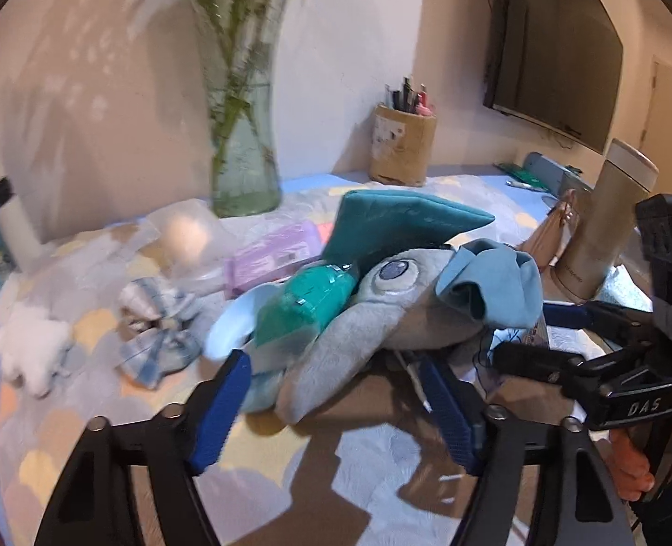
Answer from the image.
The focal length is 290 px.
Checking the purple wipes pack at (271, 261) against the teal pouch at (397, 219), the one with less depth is the teal pouch.
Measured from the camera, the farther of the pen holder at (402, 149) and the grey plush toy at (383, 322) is the pen holder.
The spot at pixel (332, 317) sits 5.2 inches from the camera.
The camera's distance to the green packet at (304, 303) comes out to 4.8 inches.
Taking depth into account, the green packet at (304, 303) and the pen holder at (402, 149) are 12.9 inches apart.
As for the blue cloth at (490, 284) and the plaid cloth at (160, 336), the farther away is the plaid cloth.
